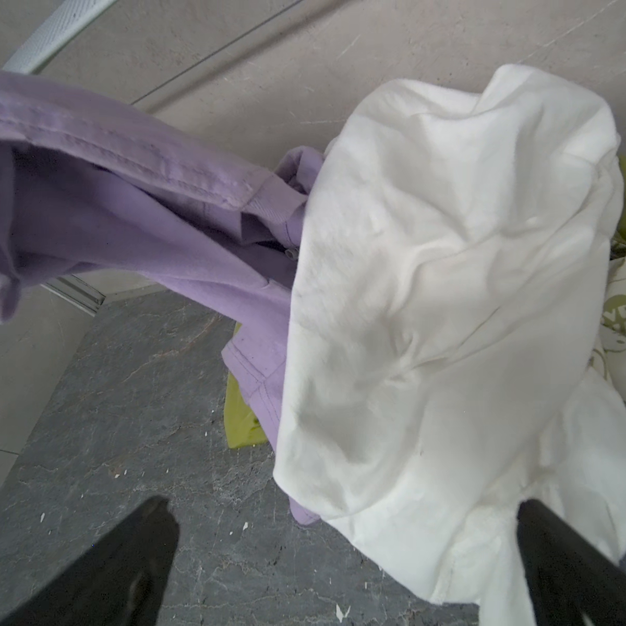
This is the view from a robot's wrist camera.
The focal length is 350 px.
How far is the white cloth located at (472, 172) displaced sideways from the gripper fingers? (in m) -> 0.07 m right.
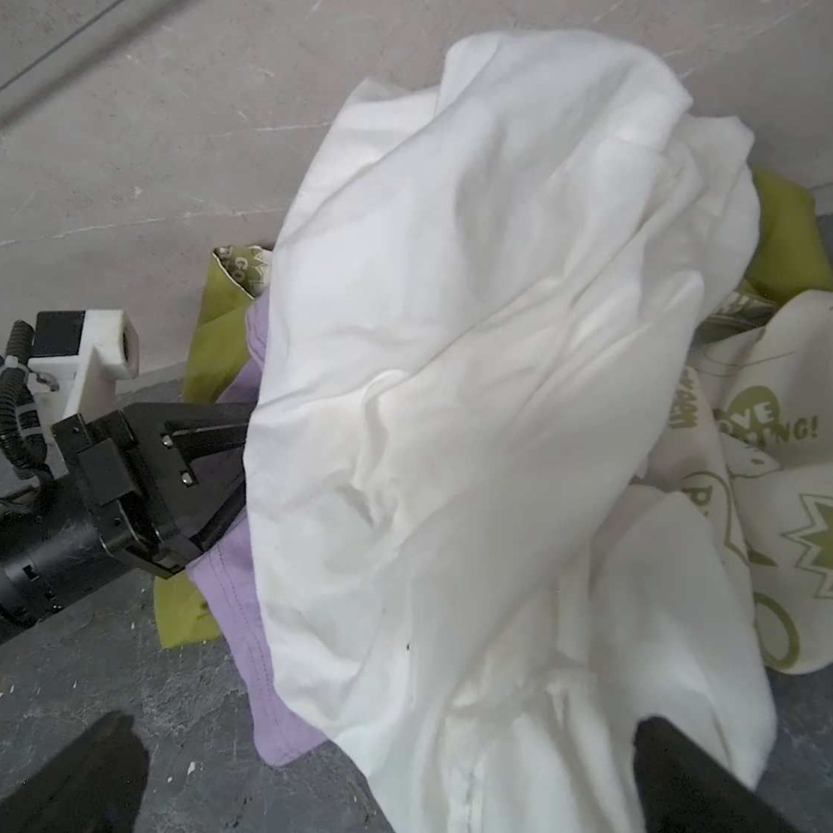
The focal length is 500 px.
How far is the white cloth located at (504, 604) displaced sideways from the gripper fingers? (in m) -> 0.04 m right.
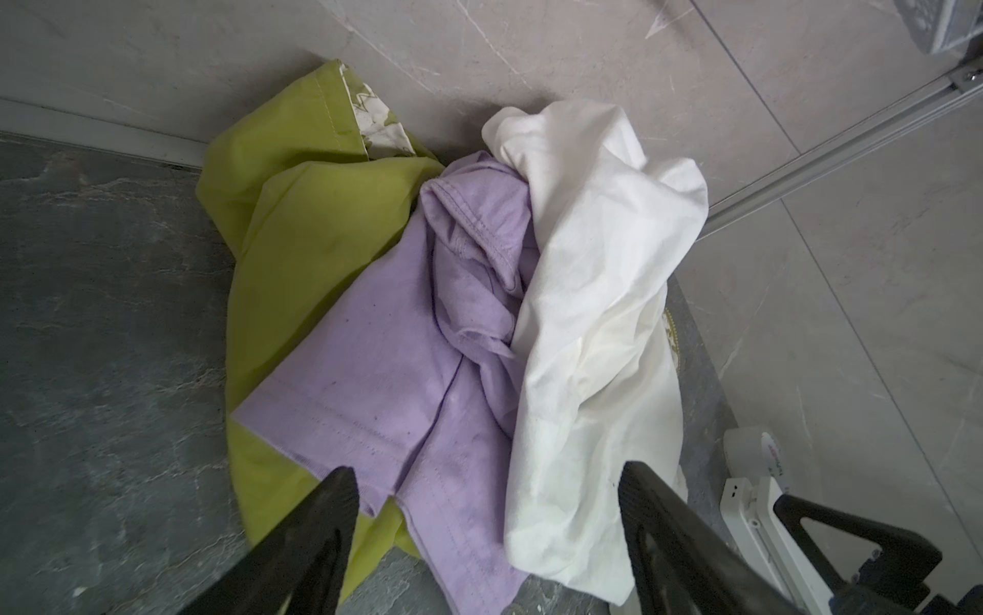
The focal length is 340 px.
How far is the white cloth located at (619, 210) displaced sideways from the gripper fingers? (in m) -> 0.08 m right.
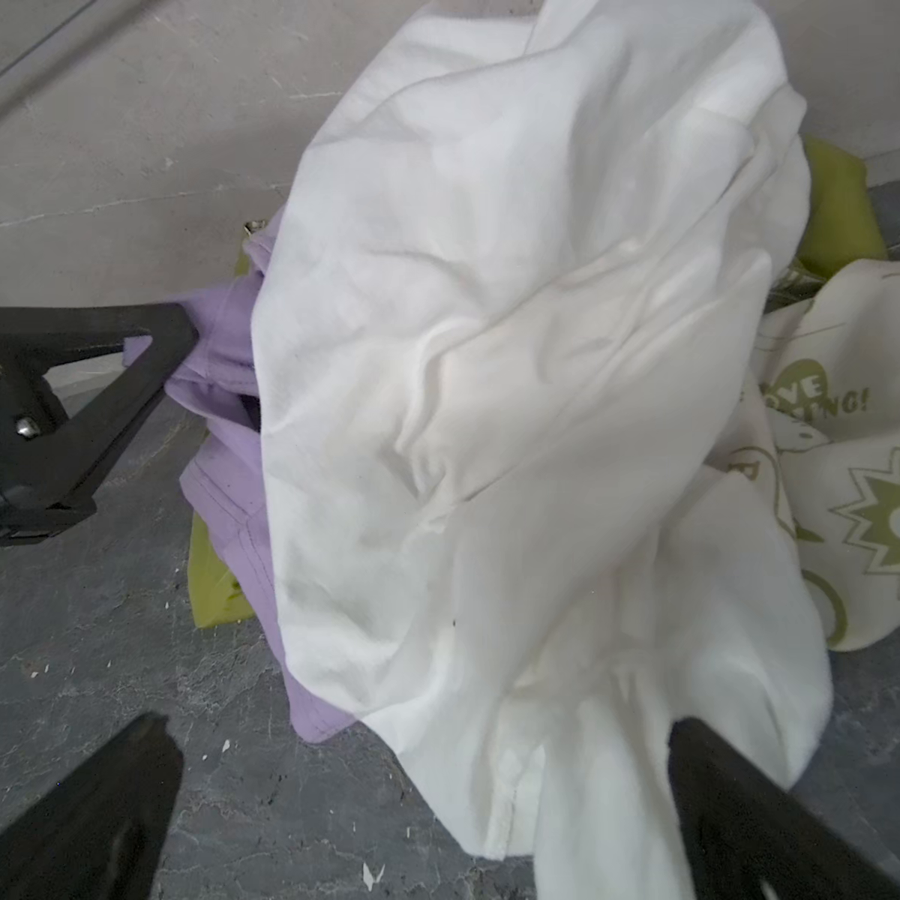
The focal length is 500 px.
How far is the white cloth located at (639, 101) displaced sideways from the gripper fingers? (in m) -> 0.07 m right.
